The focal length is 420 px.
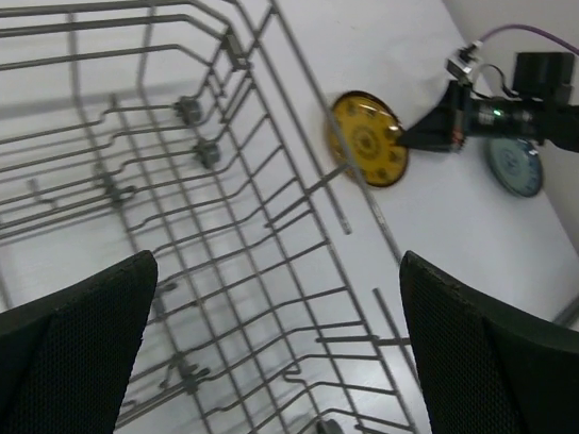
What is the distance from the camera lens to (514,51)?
79.0cm

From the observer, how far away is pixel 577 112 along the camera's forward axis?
0.509 m

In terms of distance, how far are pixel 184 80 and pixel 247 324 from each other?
30.1 cm

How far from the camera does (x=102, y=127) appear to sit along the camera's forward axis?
0.444 meters

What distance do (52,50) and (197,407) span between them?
0.401 meters

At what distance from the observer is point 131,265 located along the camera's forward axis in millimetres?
128

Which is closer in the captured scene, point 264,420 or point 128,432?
point 128,432

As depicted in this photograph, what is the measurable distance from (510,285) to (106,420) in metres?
0.696

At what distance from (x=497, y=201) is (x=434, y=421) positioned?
70.1cm

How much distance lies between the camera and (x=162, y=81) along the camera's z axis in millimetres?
495

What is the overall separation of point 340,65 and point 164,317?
455mm

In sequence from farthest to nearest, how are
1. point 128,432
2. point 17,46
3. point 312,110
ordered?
point 312,110 > point 17,46 > point 128,432

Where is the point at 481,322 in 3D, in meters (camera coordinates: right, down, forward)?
(0.039, 0.022, 0.085)

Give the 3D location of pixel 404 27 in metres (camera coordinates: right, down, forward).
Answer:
(0.212, -0.350, 0.759)

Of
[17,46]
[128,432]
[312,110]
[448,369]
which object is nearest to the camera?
[448,369]

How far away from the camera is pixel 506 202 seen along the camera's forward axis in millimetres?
736

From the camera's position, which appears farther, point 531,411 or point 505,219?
point 505,219

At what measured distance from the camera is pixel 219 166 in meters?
0.496

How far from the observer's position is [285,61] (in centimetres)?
59.6

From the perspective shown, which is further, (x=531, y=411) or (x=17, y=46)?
(x=17, y=46)

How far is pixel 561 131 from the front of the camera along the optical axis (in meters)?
0.523

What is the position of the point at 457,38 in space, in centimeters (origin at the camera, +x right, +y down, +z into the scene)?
(33.9, -36.0, 83.2)

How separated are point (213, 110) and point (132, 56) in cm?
11.1
